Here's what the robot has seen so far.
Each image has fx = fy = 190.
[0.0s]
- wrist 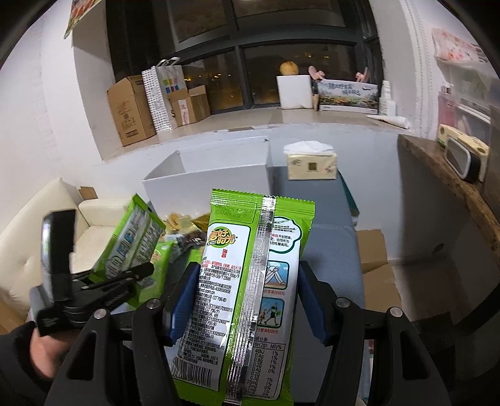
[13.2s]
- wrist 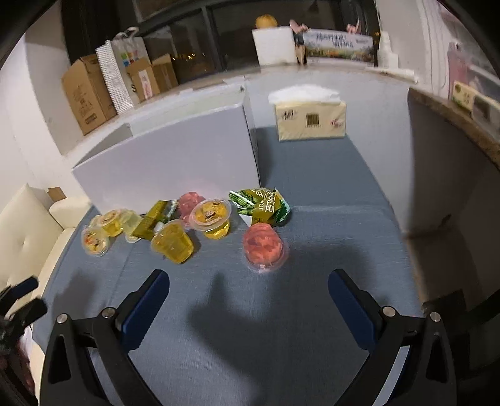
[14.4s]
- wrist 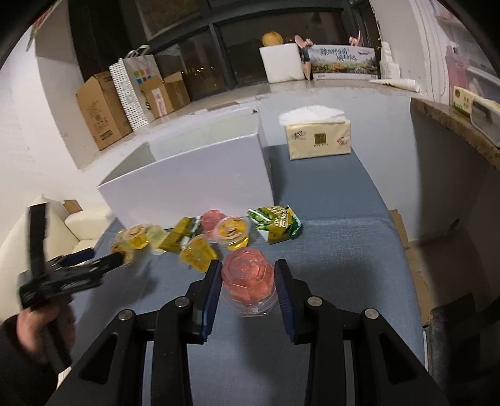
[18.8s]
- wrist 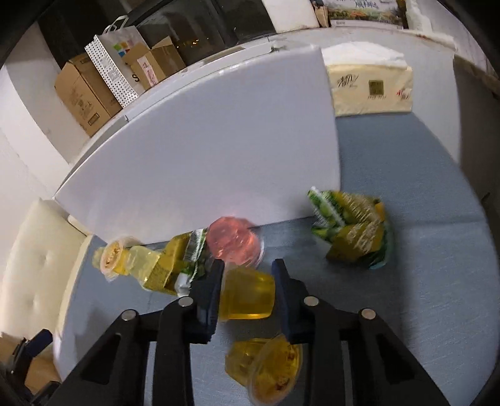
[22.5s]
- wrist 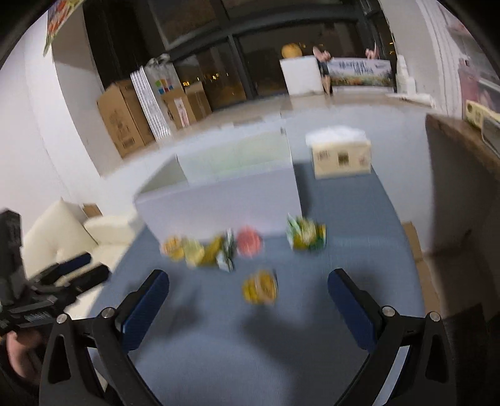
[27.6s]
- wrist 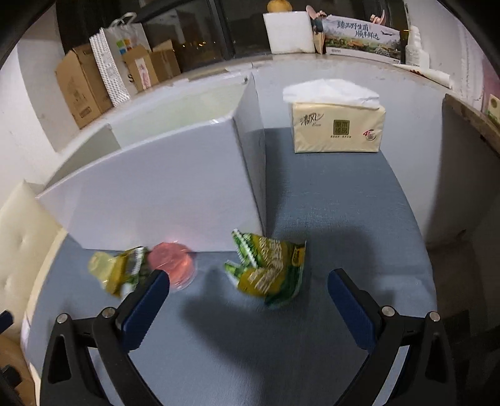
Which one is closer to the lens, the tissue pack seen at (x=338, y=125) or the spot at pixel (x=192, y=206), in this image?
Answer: spot at pixel (x=192, y=206)
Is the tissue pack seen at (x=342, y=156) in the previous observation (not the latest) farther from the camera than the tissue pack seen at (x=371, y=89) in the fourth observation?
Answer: Yep
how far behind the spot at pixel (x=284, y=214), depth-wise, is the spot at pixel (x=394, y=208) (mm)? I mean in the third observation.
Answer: 369
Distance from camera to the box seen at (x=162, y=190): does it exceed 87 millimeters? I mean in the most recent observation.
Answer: Yep
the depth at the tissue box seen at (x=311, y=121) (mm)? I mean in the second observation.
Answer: 303
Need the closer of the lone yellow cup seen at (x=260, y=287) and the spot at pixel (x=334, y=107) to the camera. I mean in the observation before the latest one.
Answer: lone yellow cup seen at (x=260, y=287)
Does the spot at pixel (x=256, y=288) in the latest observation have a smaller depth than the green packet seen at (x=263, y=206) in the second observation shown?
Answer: Yep
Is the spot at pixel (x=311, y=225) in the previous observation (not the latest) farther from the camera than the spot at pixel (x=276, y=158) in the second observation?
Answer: Nope
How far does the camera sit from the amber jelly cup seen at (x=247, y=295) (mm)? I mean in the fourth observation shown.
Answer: 101
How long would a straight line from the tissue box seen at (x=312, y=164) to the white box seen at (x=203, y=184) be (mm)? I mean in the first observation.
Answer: 284
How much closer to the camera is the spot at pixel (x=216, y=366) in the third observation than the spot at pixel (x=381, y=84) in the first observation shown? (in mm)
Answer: 433
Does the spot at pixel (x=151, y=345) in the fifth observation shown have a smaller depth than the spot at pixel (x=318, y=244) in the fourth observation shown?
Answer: Nope
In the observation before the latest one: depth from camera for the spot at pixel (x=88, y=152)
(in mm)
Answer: 688
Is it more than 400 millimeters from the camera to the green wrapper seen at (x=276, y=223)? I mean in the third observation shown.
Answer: Nope
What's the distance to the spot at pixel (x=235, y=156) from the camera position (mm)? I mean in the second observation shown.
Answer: 203
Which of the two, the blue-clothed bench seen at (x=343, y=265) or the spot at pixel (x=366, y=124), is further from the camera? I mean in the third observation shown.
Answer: spot at pixel (x=366, y=124)
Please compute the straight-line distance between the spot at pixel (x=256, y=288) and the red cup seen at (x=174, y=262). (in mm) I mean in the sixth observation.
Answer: 76
